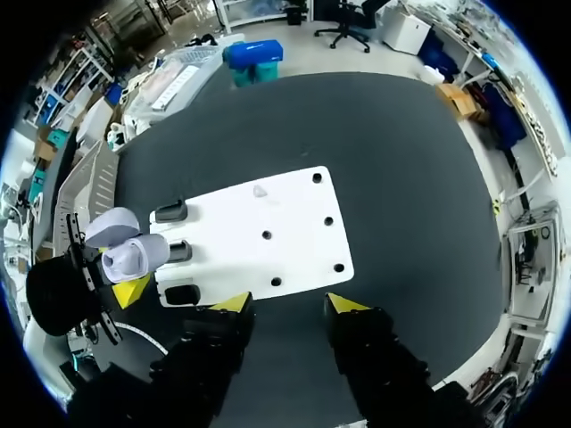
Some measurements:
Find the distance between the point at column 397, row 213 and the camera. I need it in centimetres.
24.5
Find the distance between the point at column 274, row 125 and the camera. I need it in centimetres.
28.0
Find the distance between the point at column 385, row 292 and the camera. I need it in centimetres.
22.9
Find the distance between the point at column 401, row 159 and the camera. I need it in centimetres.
25.9
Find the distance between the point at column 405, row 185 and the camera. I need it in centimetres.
25.2
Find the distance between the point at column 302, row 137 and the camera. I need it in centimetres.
27.3
